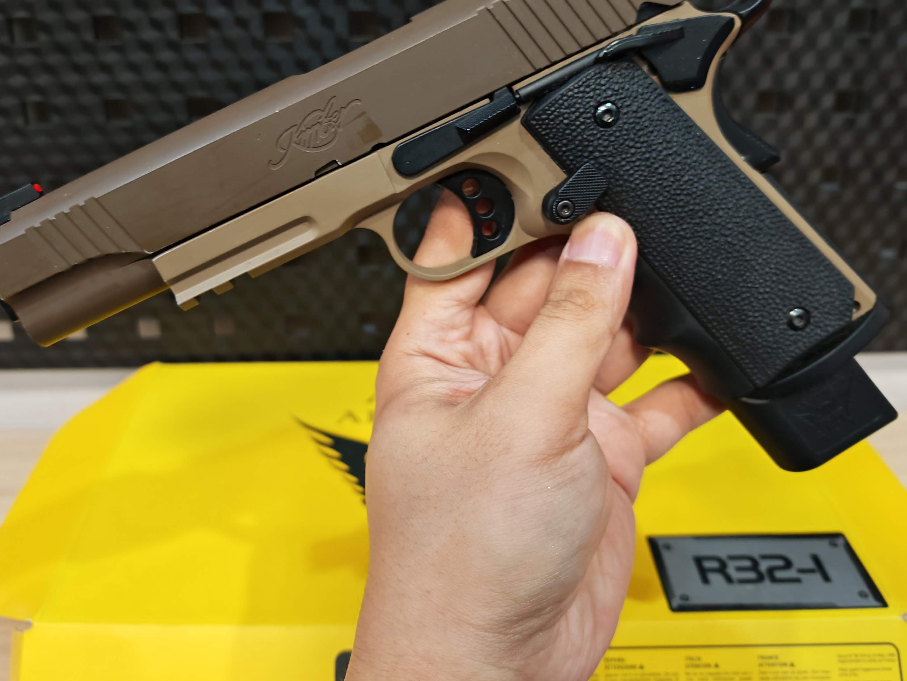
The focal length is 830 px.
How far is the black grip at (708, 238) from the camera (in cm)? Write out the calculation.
Opposite edges: (536, 102), (867, 436)
Real span ≈ 13.5 cm
Span in pixels = √((867 − 536)² + (436 − 102)²) = 470 px
Distance from the camera = focal length × real span / span in pixels = 830 × 13.5 / 470 = 23.8 cm
